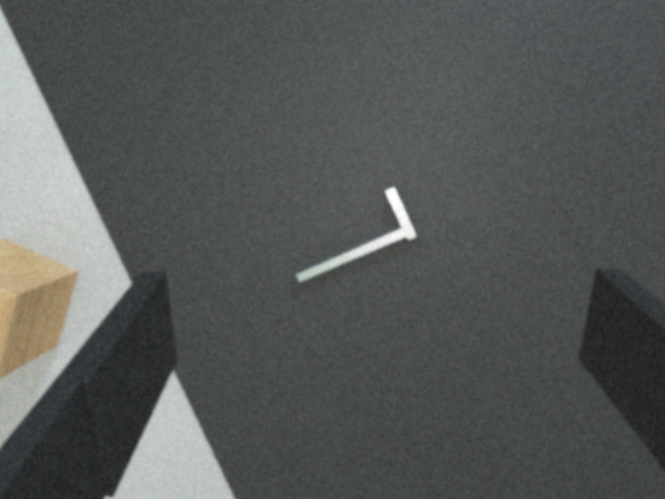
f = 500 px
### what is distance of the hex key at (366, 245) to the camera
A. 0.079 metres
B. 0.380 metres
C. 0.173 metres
C

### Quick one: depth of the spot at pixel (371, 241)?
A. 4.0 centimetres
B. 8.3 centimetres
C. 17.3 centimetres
C

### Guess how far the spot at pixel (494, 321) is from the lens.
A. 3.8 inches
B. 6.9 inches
B

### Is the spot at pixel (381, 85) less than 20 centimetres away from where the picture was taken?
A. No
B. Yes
B

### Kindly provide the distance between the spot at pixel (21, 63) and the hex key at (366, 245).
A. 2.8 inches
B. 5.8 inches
B

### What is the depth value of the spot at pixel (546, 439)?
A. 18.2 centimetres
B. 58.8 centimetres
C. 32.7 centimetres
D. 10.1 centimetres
A

